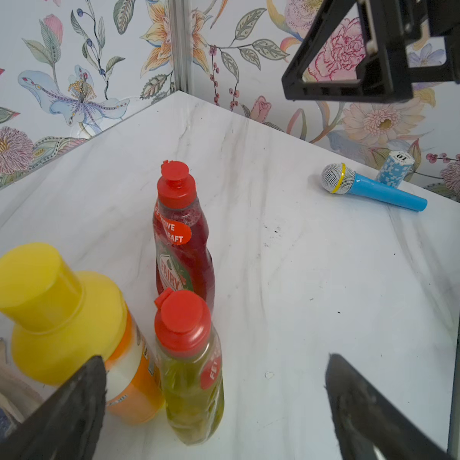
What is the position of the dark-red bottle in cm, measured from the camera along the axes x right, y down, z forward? (-2.9, 0.0, 20.4)
